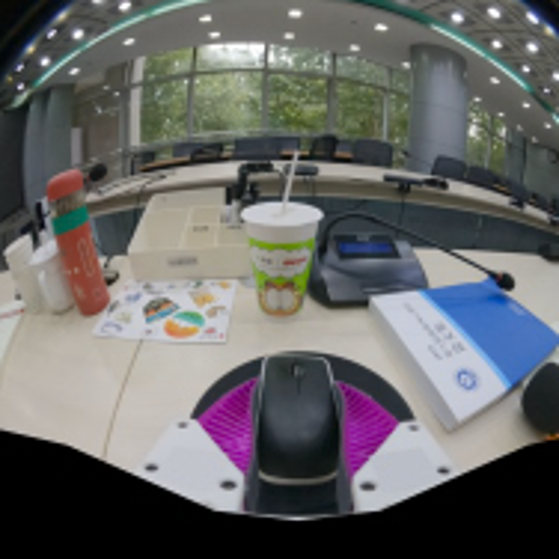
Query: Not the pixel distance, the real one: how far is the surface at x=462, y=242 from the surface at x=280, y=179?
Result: Roughly 1.84 m.
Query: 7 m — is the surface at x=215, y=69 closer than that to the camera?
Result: Yes.
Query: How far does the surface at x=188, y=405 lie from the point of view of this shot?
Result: Roughly 0.22 m.
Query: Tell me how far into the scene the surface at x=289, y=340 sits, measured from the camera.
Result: Roughly 0.30 m.
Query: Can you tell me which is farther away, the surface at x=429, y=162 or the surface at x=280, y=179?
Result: The surface at x=429, y=162.
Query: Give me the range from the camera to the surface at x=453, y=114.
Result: Roughly 2.54 m.
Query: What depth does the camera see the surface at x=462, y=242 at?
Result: Roughly 2.00 m.
